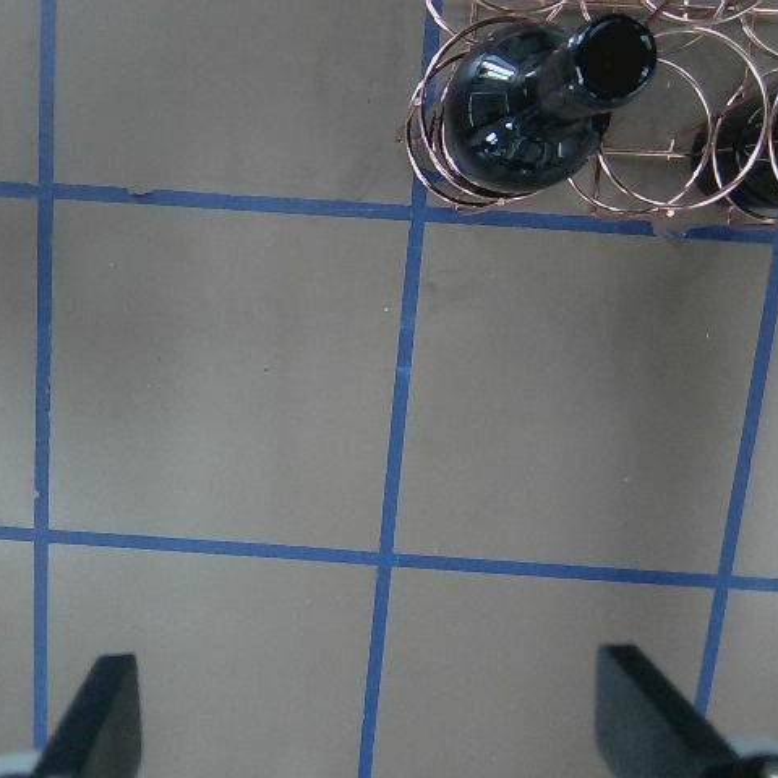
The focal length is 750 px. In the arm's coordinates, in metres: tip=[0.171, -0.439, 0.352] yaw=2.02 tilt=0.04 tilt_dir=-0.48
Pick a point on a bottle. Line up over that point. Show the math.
Bottle: pixel (532, 96)
Going straight down, the gripper lands at: (343, 412)
Error right in the picture ≈ 0.070 m
Error up in the picture ≈ 0.153 m
Picture right, in the arm's axes = (cos(yaw), sin(yaw)) = (cos(2.02), sin(2.02)) = (-0.434, 0.901)
Picture up, in the arm's axes = (-sin(yaw), cos(yaw)) = (-0.901, -0.434)
Move = error right × picture right + error up × picture up = 0.070 × (-0.434, 0.901) + 0.153 × (-0.901, -0.434) = (-0.168, -0.003) m
Target = tip + move = (0.171, -0.439) + (-0.168, -0.003) = (0.003, -0.442) m
Length of the move = √((-0.168)² + (-0.003)²) = 0.168 m
Lined up to begin with (within 0.02 m)? 0.168 ≥ 0.02, so no
